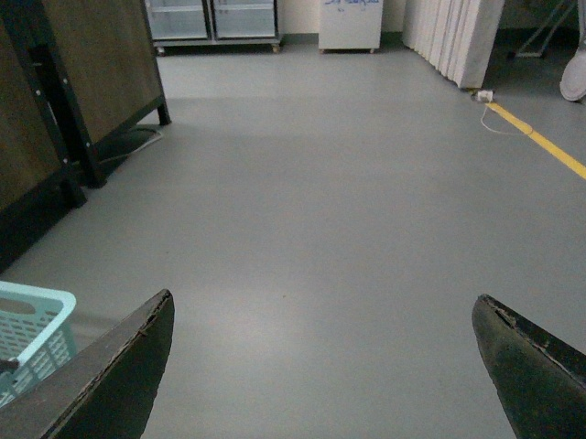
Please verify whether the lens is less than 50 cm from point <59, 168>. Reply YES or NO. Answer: NO
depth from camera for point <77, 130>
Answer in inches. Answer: about 46.5 in
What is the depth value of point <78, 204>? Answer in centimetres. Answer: about 123.6 cm
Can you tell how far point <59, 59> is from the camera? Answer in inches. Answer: about 42.6 in
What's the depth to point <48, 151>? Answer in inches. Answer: about 42.9 in
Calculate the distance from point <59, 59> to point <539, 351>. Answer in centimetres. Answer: about 136.2 cm
